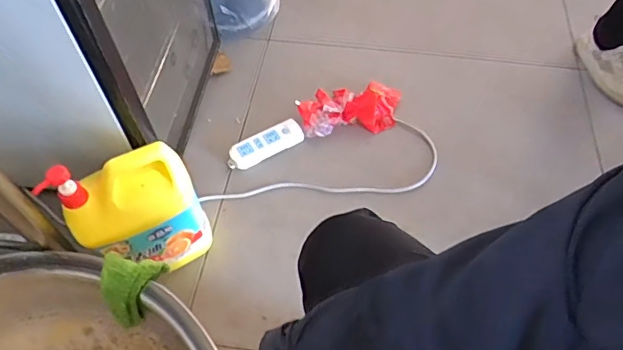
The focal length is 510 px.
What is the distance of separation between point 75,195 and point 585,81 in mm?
1044

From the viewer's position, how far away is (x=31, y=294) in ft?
2.569

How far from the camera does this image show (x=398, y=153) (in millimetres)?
1058

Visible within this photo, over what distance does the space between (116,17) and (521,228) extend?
3.159ft

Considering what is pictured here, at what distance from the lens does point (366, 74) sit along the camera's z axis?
1241 mm

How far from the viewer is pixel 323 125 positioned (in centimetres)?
107.1

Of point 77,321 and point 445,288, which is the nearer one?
point 445,288

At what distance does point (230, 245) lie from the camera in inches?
37.71

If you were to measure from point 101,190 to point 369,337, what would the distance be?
522 millimetres

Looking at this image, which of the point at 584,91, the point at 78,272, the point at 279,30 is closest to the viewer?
the point at 78,272

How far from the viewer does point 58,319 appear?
80.4cm

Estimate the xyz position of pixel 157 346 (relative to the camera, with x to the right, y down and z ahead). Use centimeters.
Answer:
(-23.5, 26.1, 77.0)

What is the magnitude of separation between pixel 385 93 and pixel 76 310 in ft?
2.395

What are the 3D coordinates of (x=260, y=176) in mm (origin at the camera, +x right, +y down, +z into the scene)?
(-102, 4, 1018)

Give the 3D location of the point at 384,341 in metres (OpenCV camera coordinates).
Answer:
(0.053, 0.122, 0.369)

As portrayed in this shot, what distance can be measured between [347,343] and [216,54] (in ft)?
2.994

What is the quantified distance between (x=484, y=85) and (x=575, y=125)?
21.3 centimetres

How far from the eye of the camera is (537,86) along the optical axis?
3.716 feet

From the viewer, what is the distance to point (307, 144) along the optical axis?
3.482 ft

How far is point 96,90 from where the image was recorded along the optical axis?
730 mm

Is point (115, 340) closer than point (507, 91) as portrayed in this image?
Yes

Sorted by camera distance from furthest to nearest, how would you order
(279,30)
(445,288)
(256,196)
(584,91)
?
(279,30) > (584,91) > (256,196) > (445,288)

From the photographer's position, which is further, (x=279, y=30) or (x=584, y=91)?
(x=279, y=30)
